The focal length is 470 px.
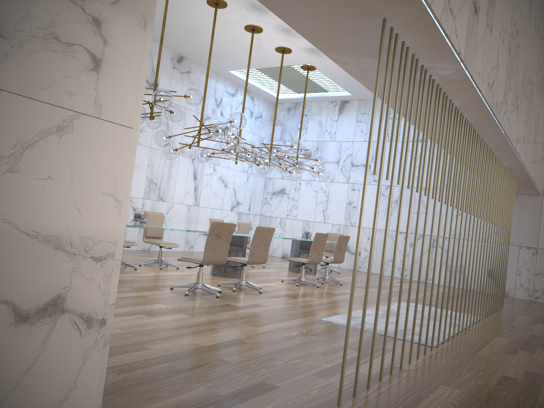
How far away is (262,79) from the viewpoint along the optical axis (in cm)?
1415

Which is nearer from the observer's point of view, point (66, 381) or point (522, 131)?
point (66, 381)

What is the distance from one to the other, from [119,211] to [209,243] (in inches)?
201

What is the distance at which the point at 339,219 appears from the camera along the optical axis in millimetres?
13961

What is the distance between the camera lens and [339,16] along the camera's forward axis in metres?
3.16

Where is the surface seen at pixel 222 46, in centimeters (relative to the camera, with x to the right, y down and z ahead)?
(-115, -368, 1099)

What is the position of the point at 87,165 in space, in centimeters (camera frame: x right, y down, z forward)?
(-39, -8, 101)

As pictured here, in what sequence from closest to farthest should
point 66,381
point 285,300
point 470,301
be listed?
point 66,381 → point 285,300 → point 470,301

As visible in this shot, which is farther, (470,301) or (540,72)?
(470,301)

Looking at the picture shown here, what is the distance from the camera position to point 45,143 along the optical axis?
927 millimetres

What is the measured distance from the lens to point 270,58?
11.4 m

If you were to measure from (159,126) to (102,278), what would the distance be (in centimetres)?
672

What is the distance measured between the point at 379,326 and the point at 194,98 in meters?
4.24

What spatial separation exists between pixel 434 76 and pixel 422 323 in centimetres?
221

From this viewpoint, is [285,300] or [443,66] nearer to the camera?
[443,66]

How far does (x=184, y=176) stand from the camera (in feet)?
40.9

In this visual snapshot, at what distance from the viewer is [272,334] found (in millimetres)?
4556

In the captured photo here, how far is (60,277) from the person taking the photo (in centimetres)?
98

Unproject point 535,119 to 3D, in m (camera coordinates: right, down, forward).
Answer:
(4.65, -1.49, 8.32)

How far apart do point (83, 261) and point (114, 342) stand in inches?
115

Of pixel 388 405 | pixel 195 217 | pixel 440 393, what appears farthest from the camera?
pixel 195 217

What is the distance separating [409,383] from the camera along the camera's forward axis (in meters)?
3.54

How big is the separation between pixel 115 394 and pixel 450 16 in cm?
323
